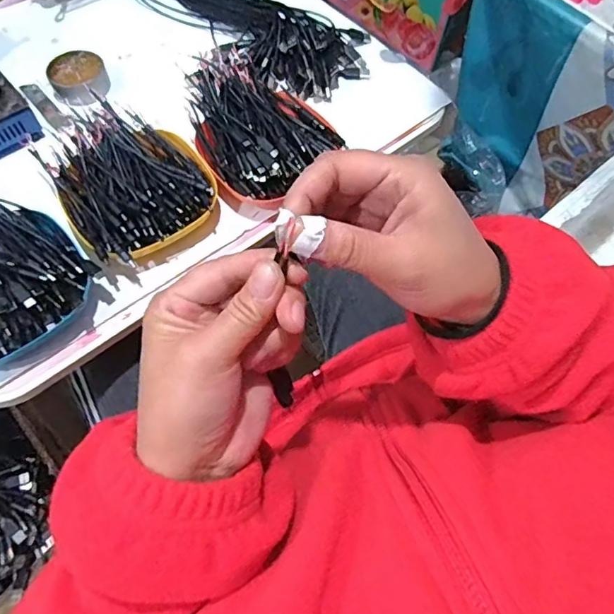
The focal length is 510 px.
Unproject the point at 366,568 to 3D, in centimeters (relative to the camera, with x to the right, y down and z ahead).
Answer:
(2.8, 12.1, 25.3)

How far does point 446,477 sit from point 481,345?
2.92 inches

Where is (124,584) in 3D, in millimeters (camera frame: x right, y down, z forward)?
(-82, 124, 251)

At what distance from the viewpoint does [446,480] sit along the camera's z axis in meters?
0.284

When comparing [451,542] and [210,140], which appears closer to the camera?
[451,542]

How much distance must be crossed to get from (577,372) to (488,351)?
0.055 m

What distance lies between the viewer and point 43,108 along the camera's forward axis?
0.587 meters

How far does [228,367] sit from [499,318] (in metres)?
0.141

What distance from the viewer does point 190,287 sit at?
0.262 meters

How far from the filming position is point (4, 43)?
629 mm

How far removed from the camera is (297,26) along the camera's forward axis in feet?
1.955

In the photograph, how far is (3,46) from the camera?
62.6 centimetres

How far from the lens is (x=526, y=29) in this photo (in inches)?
27.99

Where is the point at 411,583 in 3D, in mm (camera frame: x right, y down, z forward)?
(47, 121, 241)

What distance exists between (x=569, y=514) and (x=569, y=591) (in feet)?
0.135

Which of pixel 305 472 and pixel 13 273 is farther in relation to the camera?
pixel 13 273

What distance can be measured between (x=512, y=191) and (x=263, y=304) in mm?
888

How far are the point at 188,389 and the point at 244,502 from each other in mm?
67

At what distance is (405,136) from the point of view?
574 millimetres

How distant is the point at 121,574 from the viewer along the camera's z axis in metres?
0.250

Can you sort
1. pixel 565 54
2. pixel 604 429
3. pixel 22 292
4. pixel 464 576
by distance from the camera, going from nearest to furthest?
pixel 464 576, pixel 604 429, pixel 22 292, pixel 565 54

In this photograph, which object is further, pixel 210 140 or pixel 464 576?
pixel 210 140

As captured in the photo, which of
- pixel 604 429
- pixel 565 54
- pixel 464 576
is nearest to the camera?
pixel 464 576
